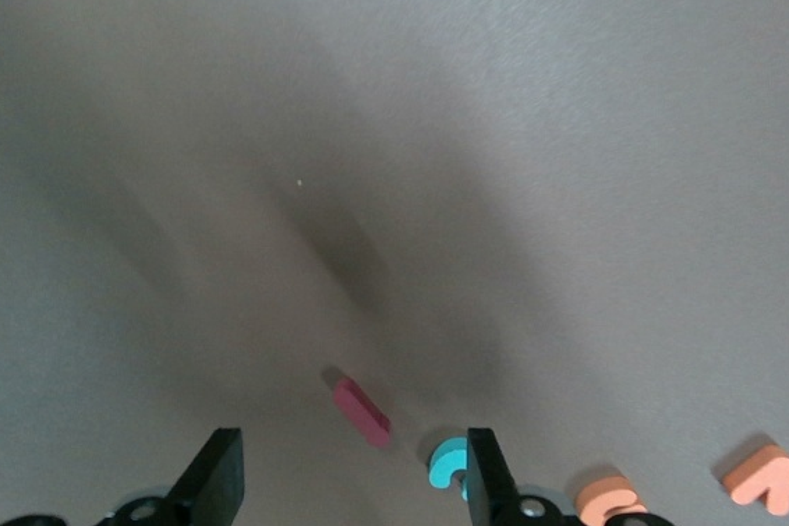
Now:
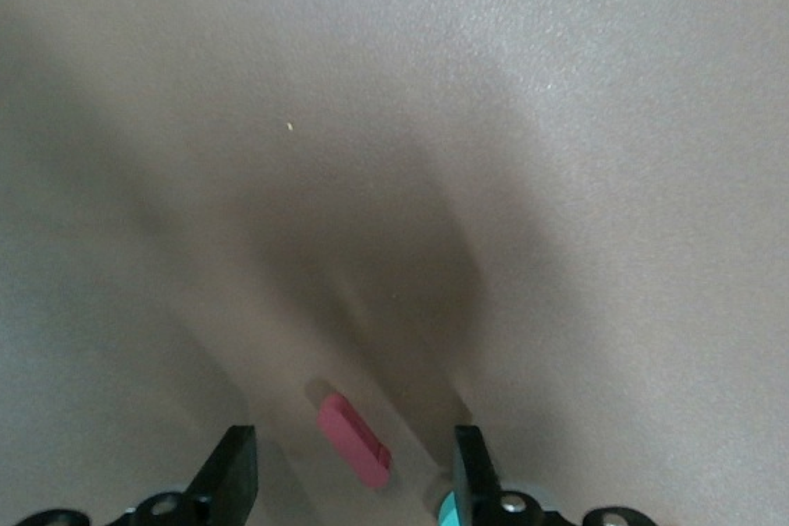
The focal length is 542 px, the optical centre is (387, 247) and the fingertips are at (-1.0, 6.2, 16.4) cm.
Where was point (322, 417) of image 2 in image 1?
[336, 396]
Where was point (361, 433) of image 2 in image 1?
[366, 406]
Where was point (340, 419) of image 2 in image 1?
[350, 396]
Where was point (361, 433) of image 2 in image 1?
[366, 406]
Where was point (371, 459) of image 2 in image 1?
[375, 426]
